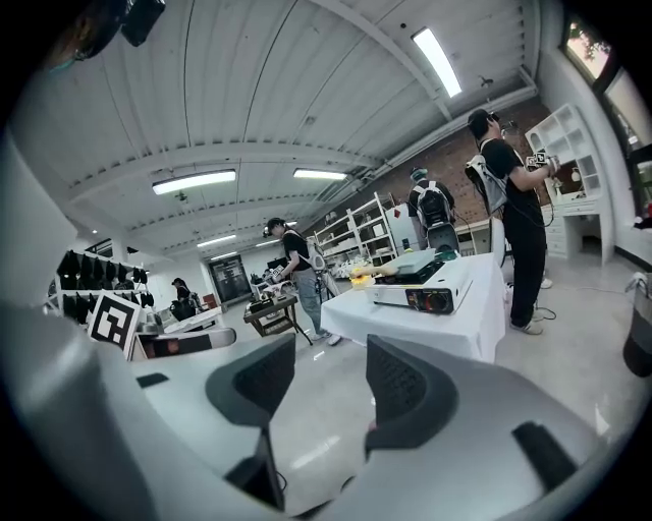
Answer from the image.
larger camera distance the pan near (418, 268) or the surface at (416, 321) = the pan near (418, 268)
the surface at (209, 191) z distance from camera = 2.43m
camera depth of the surface at (209, 268) = 4.72m
direct distance the pan near (418, 268)–the surface at (374, 132) = 3.16m
